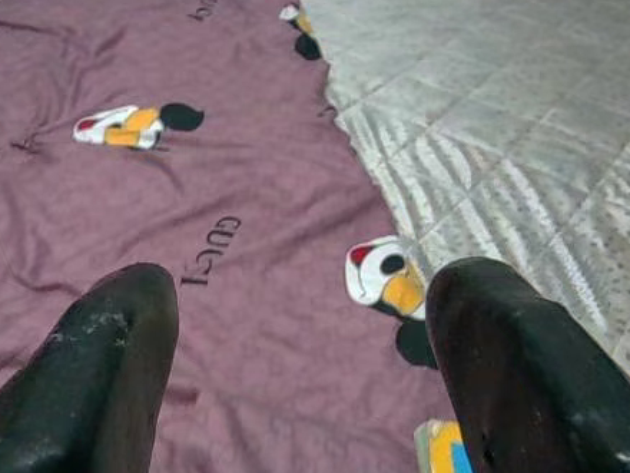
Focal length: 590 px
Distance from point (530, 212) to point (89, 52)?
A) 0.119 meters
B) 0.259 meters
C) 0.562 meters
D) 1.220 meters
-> C) 0.562 meters
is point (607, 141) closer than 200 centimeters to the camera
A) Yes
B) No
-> A) Yes
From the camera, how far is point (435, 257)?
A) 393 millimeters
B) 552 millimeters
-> B) 552 millimeters
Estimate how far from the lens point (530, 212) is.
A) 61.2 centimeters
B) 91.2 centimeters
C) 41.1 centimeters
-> A) 61.2 centimeters
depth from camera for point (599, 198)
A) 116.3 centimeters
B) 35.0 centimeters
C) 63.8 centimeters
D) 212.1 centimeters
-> C) 63.8 centimeters
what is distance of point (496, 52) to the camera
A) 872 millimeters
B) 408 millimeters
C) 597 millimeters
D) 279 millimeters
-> A) 872 millimeters
